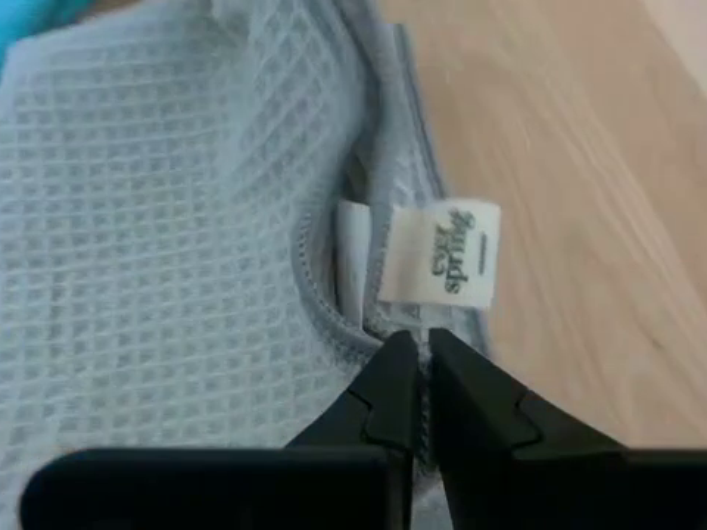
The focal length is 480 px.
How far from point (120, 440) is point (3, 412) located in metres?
0.04

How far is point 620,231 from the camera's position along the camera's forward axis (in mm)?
175

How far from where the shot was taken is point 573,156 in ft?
0.62

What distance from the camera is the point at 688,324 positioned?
0.16 meters

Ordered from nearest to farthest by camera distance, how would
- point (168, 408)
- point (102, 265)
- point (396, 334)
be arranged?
point (396, 334) < point (168, 408) < point (102, 265)

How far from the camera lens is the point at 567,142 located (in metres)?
0.19

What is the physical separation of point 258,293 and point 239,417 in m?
0.04

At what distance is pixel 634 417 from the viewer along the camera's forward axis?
149 millimetres

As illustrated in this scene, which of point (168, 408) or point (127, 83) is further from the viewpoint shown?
point (127, 83)

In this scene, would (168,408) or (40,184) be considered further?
(40,184)

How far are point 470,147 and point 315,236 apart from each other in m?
0.08

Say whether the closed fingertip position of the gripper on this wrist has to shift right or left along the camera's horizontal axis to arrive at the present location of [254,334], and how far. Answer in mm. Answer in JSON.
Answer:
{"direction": "left", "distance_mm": 49}

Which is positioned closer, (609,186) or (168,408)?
(168,408)

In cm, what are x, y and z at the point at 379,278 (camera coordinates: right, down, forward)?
(0.7, 0.4, 13.2)

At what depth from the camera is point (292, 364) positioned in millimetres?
159

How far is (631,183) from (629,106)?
0.128ft

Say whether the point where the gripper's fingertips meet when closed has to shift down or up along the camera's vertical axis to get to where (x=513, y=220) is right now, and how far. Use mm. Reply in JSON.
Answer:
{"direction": "up", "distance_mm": 36}

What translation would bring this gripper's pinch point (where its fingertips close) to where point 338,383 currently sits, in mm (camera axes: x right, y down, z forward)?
(-20, 18, 43)

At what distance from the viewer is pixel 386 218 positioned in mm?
138

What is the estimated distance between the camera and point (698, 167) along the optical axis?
0.603 ft

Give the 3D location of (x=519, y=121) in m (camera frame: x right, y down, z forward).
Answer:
(0.070, -0.060, 0.198)

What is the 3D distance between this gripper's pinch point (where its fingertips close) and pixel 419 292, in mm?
21

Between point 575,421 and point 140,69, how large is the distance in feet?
0.64

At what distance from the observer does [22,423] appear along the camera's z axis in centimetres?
15.7

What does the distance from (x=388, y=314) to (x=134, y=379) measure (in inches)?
3.66

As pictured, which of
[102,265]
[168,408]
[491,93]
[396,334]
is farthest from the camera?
[491,93]

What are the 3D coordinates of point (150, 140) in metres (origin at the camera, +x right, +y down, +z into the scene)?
(-0.080, -0.049, 0.191)
